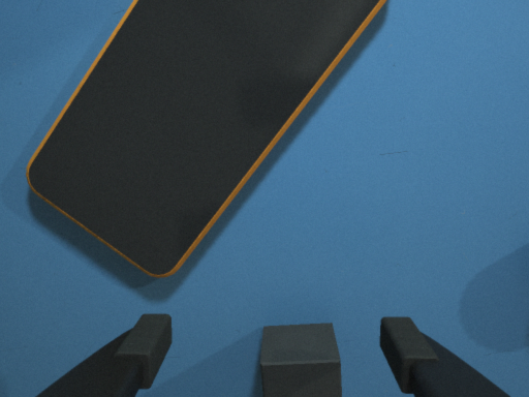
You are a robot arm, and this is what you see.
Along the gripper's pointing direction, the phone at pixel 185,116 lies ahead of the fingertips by 1.2 inches.
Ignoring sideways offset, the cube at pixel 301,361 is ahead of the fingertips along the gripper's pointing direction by 0.5 inches.
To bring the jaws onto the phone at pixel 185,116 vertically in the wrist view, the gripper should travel 2.9 inches up.
